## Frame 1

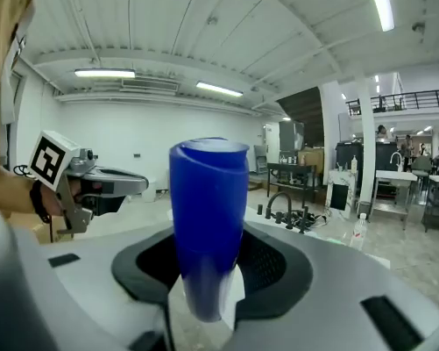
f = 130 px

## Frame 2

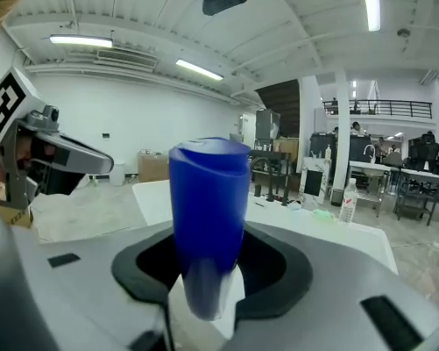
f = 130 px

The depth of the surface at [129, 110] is 2.69 m.
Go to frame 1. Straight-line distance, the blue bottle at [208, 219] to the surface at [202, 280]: 0.05 m.
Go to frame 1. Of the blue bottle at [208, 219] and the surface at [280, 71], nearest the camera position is the blue bottle at [208, 219].
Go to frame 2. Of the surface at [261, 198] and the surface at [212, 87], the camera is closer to the surface at [261, 198].
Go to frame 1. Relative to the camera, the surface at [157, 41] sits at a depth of 1.29 m.
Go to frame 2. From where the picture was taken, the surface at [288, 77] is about 2.41 m away.
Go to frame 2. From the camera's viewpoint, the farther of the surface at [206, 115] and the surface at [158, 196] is the surface at [206, 115].
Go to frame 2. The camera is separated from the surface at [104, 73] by 1.98 m.
